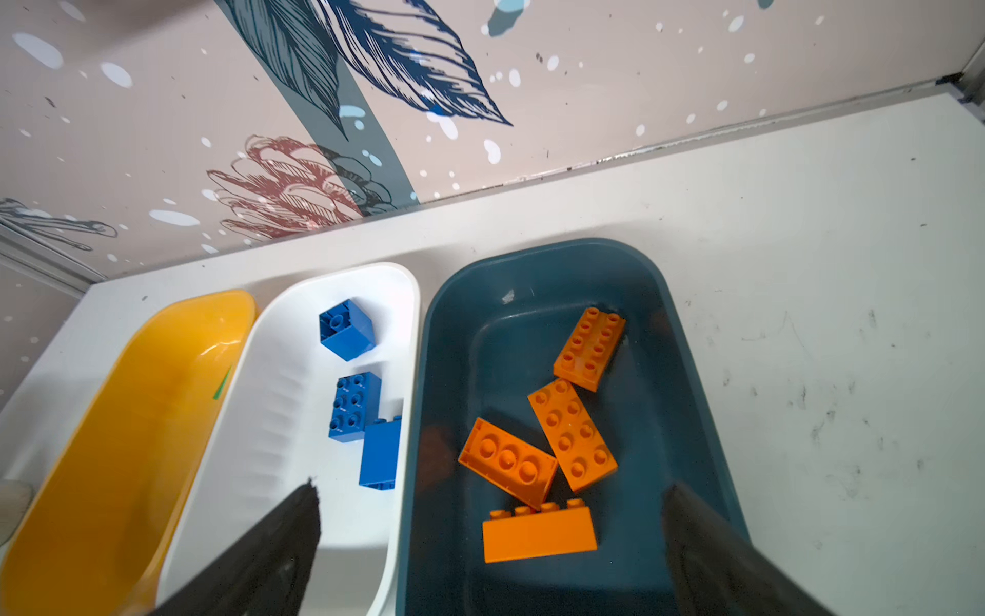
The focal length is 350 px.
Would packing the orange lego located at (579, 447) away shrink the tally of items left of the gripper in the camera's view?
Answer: No
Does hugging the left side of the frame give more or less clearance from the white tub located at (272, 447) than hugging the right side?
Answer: Less
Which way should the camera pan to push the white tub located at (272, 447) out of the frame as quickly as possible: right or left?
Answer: Right
